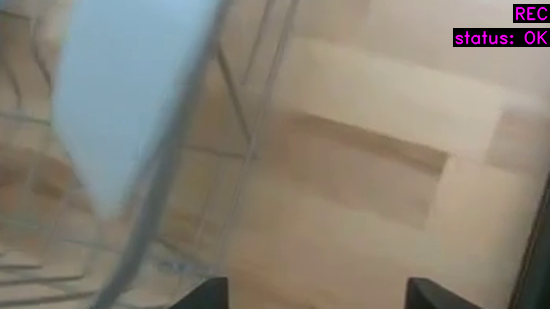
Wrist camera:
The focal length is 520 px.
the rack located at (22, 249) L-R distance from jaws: left by 163 millimetres
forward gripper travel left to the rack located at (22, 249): 171 millimetres
